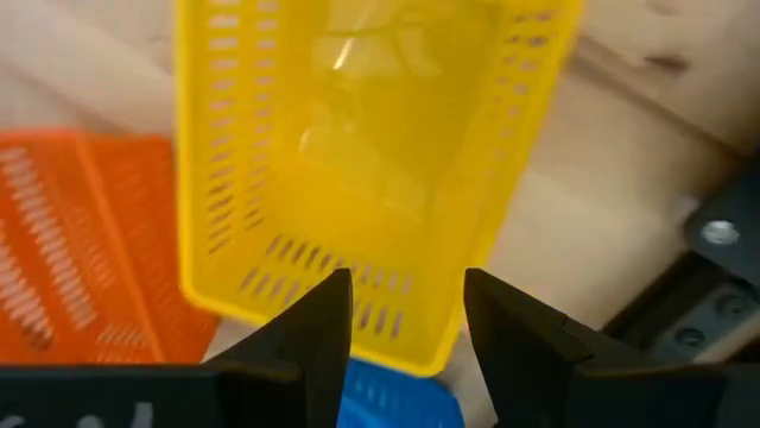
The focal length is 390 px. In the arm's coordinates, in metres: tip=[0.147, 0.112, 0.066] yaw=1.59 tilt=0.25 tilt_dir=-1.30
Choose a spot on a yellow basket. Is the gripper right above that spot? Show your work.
Yellow basket: pixel (362, 102)
Where the gripper would land: (440, 188)
Offset right in the picture ≈ -0.037 m
Offset up in the picture ≈ 0.037 m
Picture right, in the arm's axes = (cos(yaw), sin(yaw)) = (cos(1.59), sin(1.59)) = (-0.019, 1.000)
Picture up, in the arm's axes = (-sin(yaw), cos(yaw)) = (-1.000, -0.019)
Move = offset right × picture right + offset up × picture up = -0.037 × (-0.019, 1.000) + 0.037 × (-1.000, -0.019) = (-0.036, -0.038) m
New position = tip + move = (0.147, 0.112) + (-0.036, -0.038) = (0.111, 0.074) m
Distance to move = √((-0.036)² + (-0.038)²) = 0.052 m
Lined up (within 0.02 m)? 0.052 ≥ 0.02, so no
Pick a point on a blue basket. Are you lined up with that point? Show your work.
Blue basket: pixel (392, 400)
Where the gripper would land: (440, 188)
Offset right in the picture ≈ -0.014 m
Offset up in the picture ≈ -0.105 m
Picture right, in the arm's axes = (cos(yaw), sin(yaw)) = (cos(1.59), sin(1.59)) = (-0.019, 1.000)
Picture up, in the arm's axes = (-sin(yaw), cos(yaw)) = (-1.000, -0.019)
Move = offset right × picture right + offset up × picture up = -0.014 × (-0.019, 1.000) + (-0.105) × (-1.000, -0.019) = (0.105, -0.012) m
New position = tip + move = (0.147, 0.112) + (0.105, -0.012) = (0.252, 0.100) m
Distance to move = √(0.105² + (-0.012)²) = 0.106 m
Lined up (within 0.02 m)? 0.106 ≥ 0.02, so no
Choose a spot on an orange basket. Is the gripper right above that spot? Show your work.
Orange basket: pixel (96, 309)
Where the gripper would land: (440, 188)
Offset right in the picture ≈ -0.226 m
Offset up in the picture ≈ -0.104 m
Picture right, in the arm's axes = (cos(yaw), sin(yaw)) = (cos(1.59), sin(1.59)) = (-0.019, 1.000)
Picture up, in the arm's axes = (-sin(yaw), cos(yaw)) = (-1.000, -0.019)
Move = offset right × picture right + offset up × picture up = -0.226 × (-0.019, 1.000) + (-0.104) × (-1.000, -0.019) = (0.108, -0.224) m
New position = tip + move = (0.147, 0.112) + (0.108, -0.224) = (0.255, -0.112) m
Distance to move = √(0.108² + (-0.224)²) = 0.249 m
Lined up (within 0.02 m)? 0.249 ≥ 0.02, so no
